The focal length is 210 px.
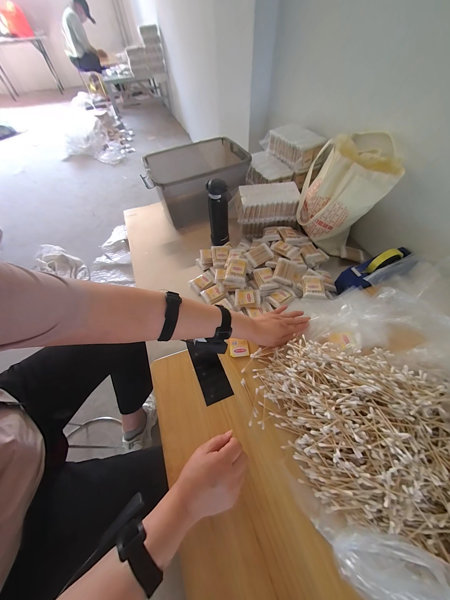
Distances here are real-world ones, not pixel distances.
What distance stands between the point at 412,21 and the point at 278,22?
0.556 metres

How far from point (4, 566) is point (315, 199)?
945 millimetres

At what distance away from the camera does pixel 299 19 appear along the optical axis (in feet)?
2.768

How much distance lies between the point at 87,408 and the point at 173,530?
2.572 feet

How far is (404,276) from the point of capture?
595 millimetres

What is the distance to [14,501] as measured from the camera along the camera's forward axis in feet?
0.985

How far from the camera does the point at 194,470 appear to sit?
33.7 cm

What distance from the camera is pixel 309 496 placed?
34.8 cm

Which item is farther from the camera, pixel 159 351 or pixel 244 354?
pixel 159 351

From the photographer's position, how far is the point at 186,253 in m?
0.974

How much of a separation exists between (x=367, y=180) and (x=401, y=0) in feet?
3.071

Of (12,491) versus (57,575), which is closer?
(12,491)

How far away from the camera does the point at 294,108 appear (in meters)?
1.127

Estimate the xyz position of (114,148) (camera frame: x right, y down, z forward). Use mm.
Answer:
(-1165, -1596, 2248)

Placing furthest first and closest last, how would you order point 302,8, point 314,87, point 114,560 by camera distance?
point 314,87, point 302,8, point 114,560

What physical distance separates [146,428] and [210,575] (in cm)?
50.6

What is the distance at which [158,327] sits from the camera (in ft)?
1.136

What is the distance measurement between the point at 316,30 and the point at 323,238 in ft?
3.050

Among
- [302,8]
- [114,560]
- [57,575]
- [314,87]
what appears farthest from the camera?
[314,87]

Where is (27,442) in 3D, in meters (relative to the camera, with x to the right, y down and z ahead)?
(-0.318, 0.230, 0.344)

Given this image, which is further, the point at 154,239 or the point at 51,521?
the point at 154,239

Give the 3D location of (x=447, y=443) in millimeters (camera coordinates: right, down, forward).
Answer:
(364, 235, 350)

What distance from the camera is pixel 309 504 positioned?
342 millimetres
